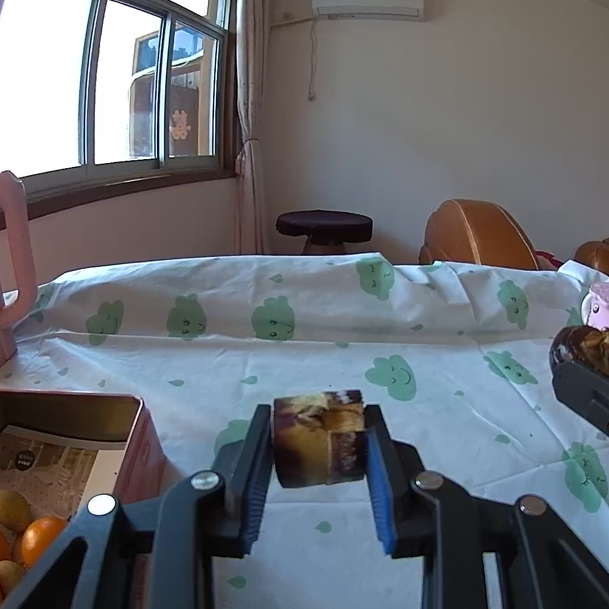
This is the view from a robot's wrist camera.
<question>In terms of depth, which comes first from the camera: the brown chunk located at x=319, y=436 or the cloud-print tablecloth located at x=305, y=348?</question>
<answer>brown chunk</answer>
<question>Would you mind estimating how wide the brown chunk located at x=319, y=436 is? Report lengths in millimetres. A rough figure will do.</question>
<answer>28</answer>
